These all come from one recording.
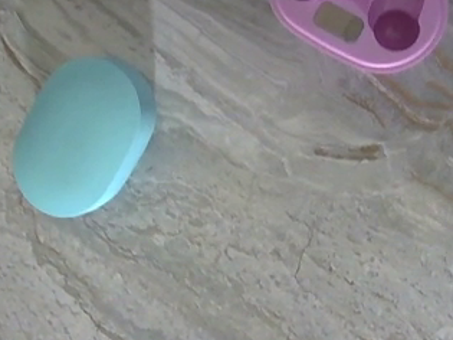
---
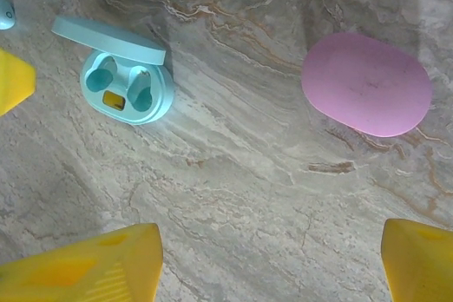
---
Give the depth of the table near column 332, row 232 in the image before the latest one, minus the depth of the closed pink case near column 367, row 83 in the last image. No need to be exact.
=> 52 mm
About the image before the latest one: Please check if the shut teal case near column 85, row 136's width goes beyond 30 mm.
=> Yes
